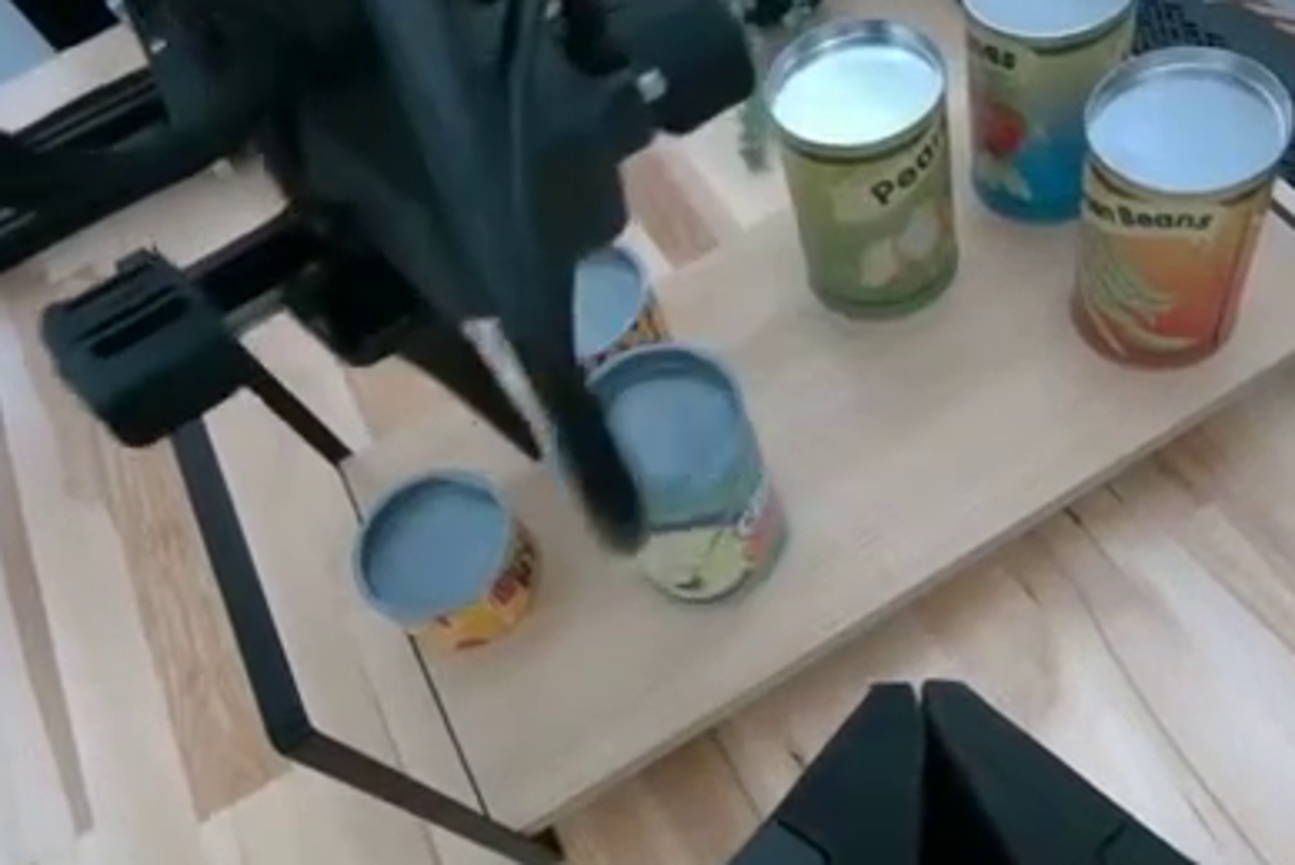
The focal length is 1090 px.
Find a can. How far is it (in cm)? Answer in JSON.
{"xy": [859, 71], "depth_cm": 40.4}
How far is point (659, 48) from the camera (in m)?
0.272
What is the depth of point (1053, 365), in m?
0.447
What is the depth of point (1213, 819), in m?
0.401
